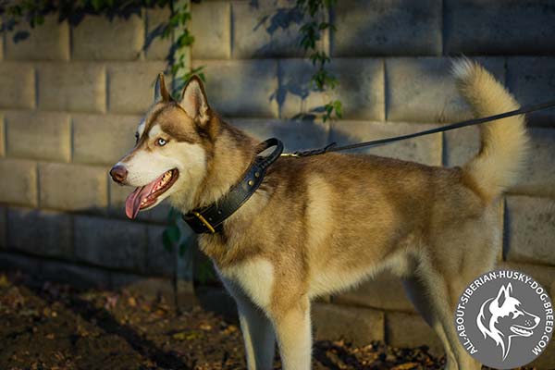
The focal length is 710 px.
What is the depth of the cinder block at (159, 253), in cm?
559.4
